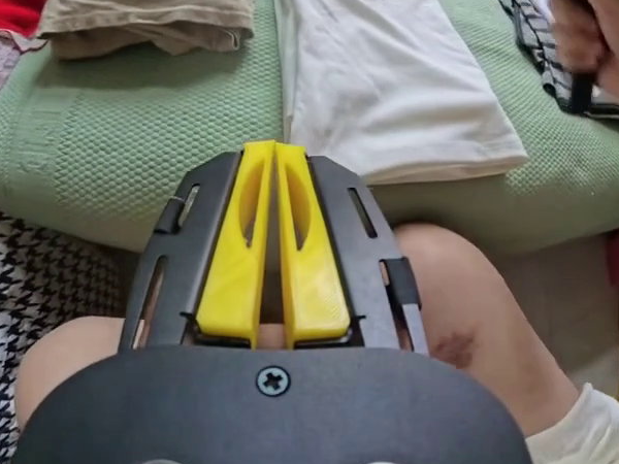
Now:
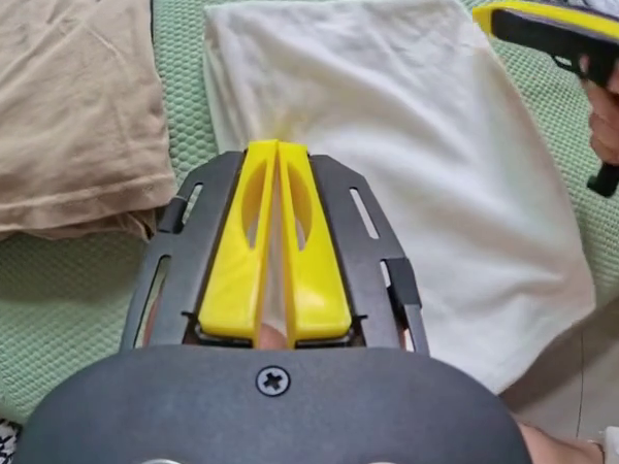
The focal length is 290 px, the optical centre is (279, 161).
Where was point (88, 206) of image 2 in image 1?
[208, 16]
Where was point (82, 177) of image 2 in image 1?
[211, 1]
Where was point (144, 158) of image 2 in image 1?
[245, 5]
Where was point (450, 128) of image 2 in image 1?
[411, 40]
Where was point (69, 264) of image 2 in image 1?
[164, 67]
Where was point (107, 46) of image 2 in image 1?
out of view
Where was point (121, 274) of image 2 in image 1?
[202, 72]
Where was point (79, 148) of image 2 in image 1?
out of view
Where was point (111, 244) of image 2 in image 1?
[200, 59]
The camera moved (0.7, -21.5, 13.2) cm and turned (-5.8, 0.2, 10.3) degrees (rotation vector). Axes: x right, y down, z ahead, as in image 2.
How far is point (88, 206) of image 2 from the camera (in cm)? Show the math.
In image 1: (208, 16)
Lens distortion: too large to triangulate
Depth by eye ≈ 16.4 cm
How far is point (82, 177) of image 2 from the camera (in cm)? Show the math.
In image 1: (211, 1)
Lens distortion: too large to triangulate
Depth by eye ≈ 16.2 cm
